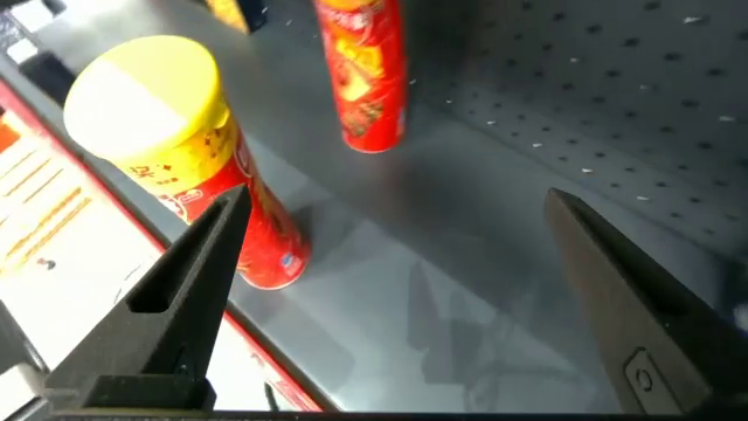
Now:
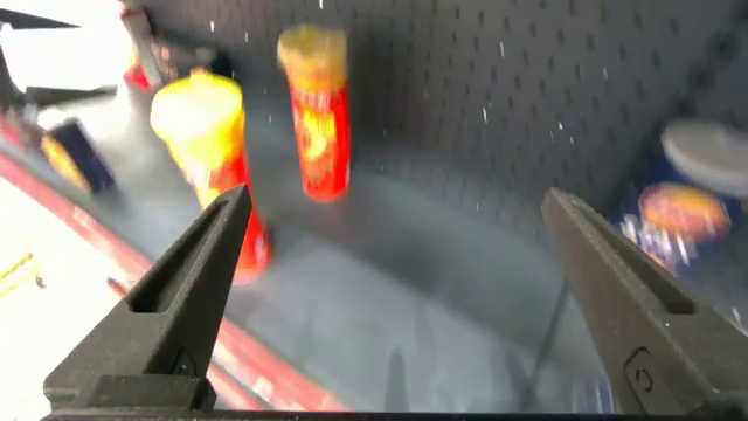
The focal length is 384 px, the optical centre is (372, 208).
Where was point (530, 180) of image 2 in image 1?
[685, 148]
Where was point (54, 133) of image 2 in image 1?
[27, 70]
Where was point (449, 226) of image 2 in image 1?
[539, 200]
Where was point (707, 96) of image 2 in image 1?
out of view
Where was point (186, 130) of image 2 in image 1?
[111, 113]
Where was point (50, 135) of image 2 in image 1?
[25, 71]
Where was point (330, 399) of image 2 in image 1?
out of view
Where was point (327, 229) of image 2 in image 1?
[371, 197]
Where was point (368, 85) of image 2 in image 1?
out of view
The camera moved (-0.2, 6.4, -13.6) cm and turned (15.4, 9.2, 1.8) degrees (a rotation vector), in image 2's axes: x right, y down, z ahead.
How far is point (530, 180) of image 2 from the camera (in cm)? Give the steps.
Match in image 1: (685, 148)
Lens distortion: small
With the camera's turn undone = (685, 148) rotated by (-15.4, -9.2, -1.8) degrees = (591, 245)
Disparity in y = 245 − 180 = 65 px
Pixels from centre = 245 − 208 = 37 px
Depth = (focal length × move down − pixels from centre × move ahead) / disparity = (384 × 6.4 − 37 × (-13.6)) / 65 = (2457.6 − (-503.2)) / 65 = 2960.8 / 65 = 45.6 cm
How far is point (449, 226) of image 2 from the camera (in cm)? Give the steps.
Match in image 1: (539, 200)
Lens distortion: small
With the camera's turn undone = (539, 200) rotated by (-15.4, -9.2, -1.8) degrees = (475, 299)
Disparity in y = 299 − 226 = 73 px
Pixels from centre = 299 − 208 = 91 px
Depth = (focal length × move down − pixels from centre × move ahead) / disparity = (384 × 6.4 − 91 × (-13.6)) / 73 = (2457.6 − (-1237.6)) / 73 = 3695.2 / 73 = 50.6 cm
